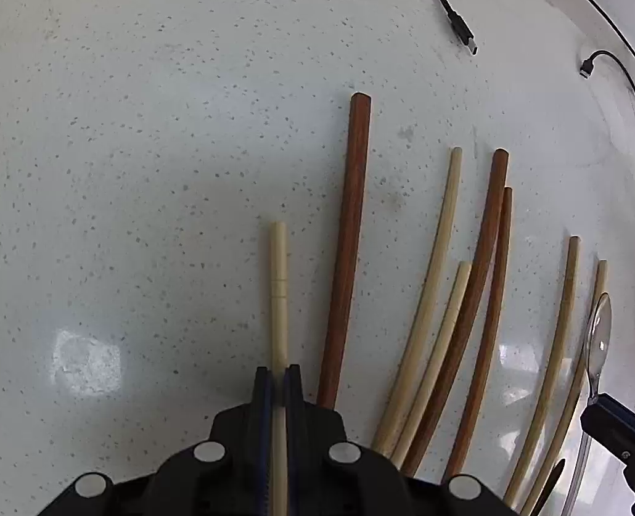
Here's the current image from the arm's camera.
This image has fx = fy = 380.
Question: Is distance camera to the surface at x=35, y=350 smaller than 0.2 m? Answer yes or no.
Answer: Yes

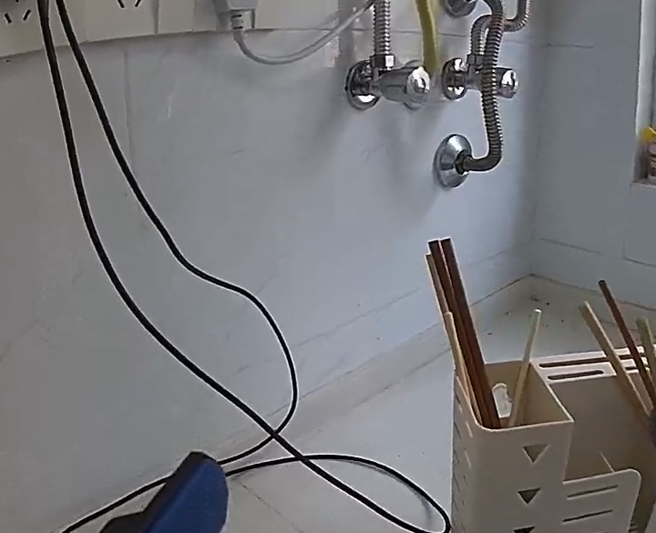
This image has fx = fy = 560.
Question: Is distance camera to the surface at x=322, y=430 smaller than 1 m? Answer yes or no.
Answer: Yes

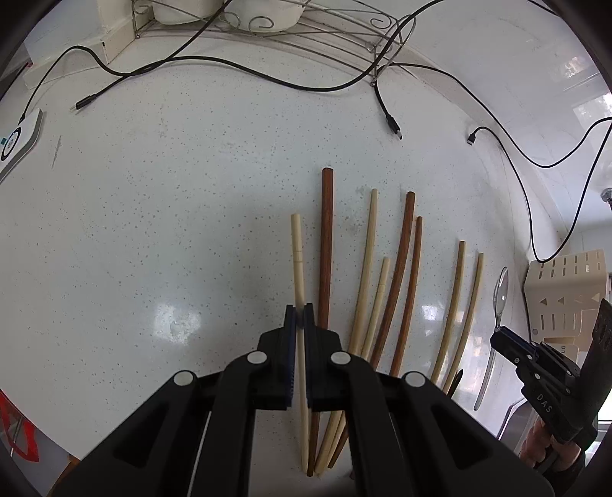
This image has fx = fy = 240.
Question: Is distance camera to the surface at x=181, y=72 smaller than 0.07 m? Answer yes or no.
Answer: No

